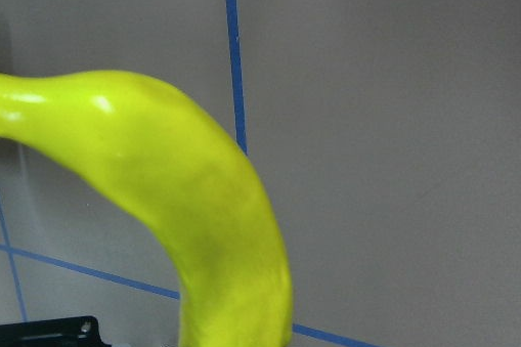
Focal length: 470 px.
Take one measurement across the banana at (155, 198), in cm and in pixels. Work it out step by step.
True size ≈ 10.3 cm
Edges: (23, 78), (291, 321)
Size in pixels = √((291 - 23)² + (321 - 78)²) = 362 px
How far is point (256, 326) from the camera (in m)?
0.136
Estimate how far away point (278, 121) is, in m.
0.424
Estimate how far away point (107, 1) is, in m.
0.482
